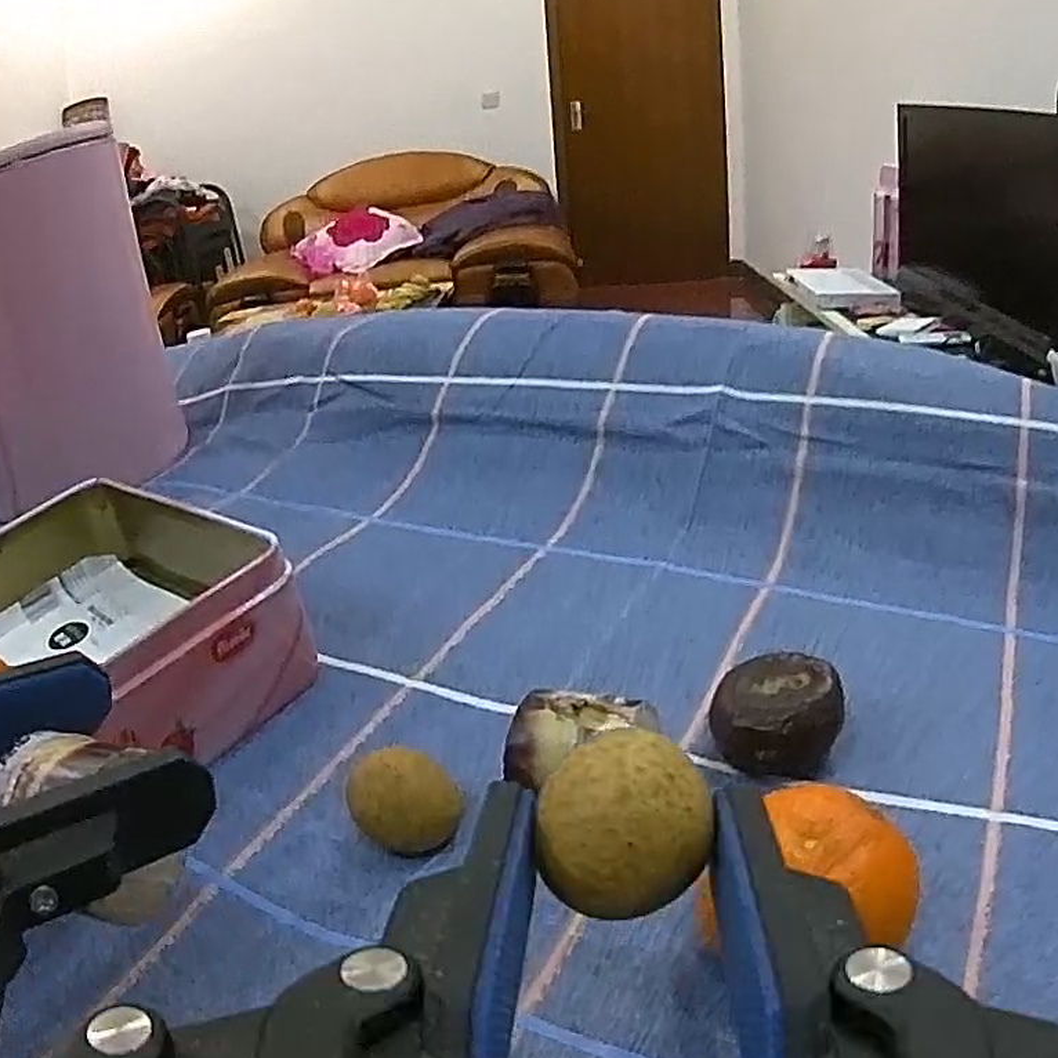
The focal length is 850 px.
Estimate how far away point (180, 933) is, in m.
0.179
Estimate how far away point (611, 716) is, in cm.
20.4
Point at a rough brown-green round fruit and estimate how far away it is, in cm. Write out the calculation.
Position in the image: (623, 812)
Edges: (555, 894), (688, 761)
Size in the image = √((688 - 555)² + (894 - 761)²) = 188 px
Real size ≈ 2.6 cm
Distance = focal length · real size / size in the image = 850 · 2.6 / 188 = 11.8 cm
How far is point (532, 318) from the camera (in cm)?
41.1
